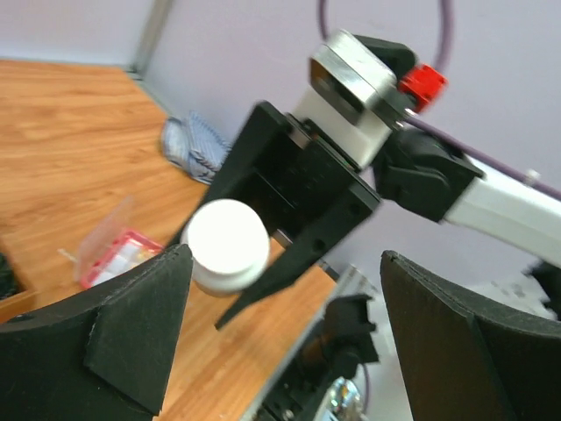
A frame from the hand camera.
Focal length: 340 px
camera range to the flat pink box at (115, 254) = 45.9 cm
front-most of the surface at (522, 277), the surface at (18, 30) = The surface at (522, 277)
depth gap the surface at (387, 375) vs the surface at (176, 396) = 21.8 cm
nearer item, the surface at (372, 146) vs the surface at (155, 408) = The surface at (155, 408)
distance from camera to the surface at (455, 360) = 8.2 cm
